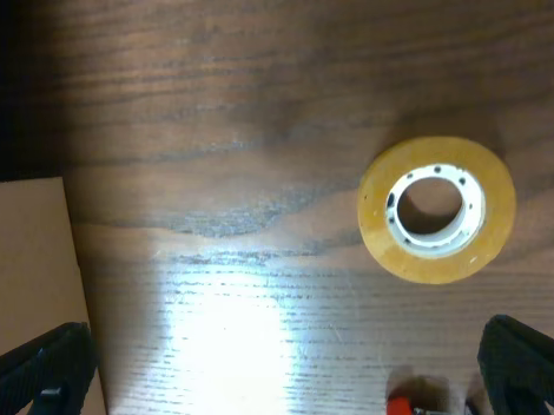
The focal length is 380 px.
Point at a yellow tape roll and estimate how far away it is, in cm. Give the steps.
Position in the image: (435, 258)
Opposite edges: (357, 210), (514, 210)
Span in pixels = 514 - 357 = 157 px
Actual span ≈ 5.5 cm
Distance = focal length · actual span / span in pixels = 380 · 5.5 / 157 = 13.3 cm
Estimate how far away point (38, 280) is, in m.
0.162
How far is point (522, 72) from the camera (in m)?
0.143
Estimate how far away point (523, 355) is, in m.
0.077
